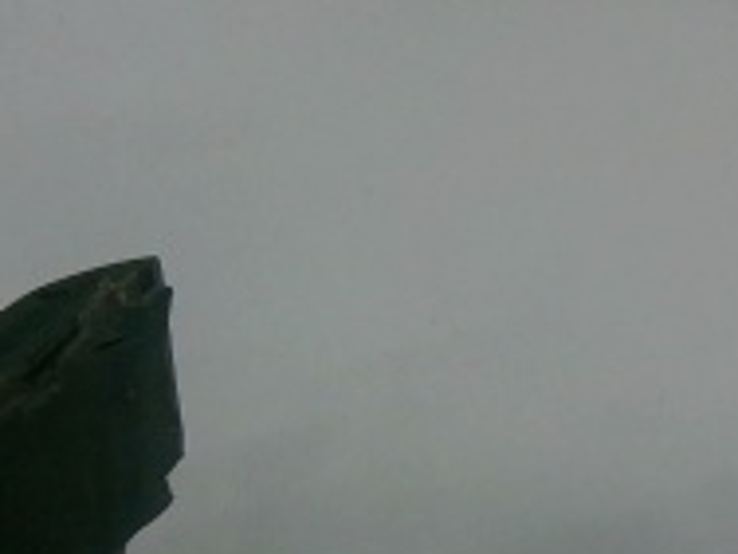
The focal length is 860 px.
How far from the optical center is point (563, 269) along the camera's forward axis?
0.621 ft

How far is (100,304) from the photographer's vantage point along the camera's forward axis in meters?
0.082

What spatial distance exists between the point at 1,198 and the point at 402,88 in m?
0.103

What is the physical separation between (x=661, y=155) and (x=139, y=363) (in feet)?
0.560

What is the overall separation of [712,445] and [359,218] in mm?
95

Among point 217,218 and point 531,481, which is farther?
point 217,218

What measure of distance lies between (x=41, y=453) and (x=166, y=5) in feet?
0.747

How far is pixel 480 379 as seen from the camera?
0.169 metres

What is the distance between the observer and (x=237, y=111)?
235mm

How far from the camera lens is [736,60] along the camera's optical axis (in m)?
0.248

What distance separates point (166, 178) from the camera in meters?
0.216

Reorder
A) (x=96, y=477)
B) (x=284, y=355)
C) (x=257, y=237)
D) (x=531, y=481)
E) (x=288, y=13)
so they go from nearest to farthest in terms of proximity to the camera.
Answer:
1. (x=96, y=477)
2. (x=531, y=481)
3. (x=284, y=355)
4. (x=257, y=237)
5. (x=288, y=13)

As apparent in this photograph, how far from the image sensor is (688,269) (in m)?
0.188

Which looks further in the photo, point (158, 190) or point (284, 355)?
point (158, 190)

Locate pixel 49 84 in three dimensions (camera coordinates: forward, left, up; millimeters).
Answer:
(246, 84, 52)

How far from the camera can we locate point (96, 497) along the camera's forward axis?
0.077 metres

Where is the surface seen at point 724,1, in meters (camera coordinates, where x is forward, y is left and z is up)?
(0.273, -0.120, 0.094)

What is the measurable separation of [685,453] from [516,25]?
15.7 centimetres

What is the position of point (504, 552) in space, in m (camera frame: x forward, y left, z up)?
(0.144, -0.023, -0.047)

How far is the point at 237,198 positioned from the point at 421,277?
0.167 ft

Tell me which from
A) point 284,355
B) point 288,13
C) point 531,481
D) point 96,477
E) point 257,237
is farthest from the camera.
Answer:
point 288,13

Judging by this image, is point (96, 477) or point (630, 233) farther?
point (630, 233)

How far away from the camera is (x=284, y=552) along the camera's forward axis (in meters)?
0.147
